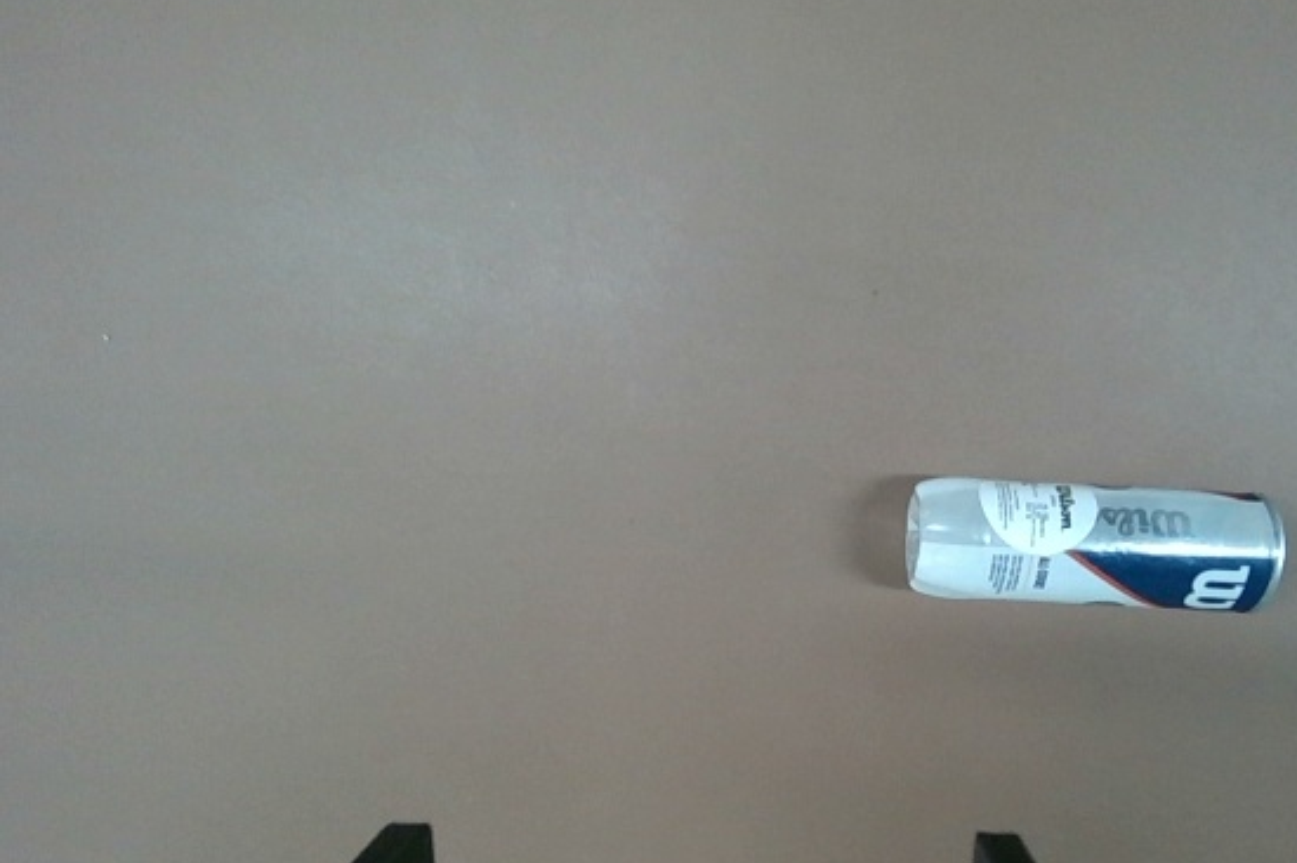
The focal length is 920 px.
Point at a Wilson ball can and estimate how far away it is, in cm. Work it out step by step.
Position in the image: (1097, 545)
Endpoints: (907, 535), (1284, 555)
Size in pixels = sqrt((1284 - 907)^2 + (555 - 535)^2) = 378 px
Physical size ≈ 21.8 cm
Depth = focal length * physical size / size in pixels = 920 * 21.8 / 378 = 53.1 cm
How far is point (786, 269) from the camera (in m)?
0.577
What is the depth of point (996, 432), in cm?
59.2
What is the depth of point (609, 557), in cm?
61.5
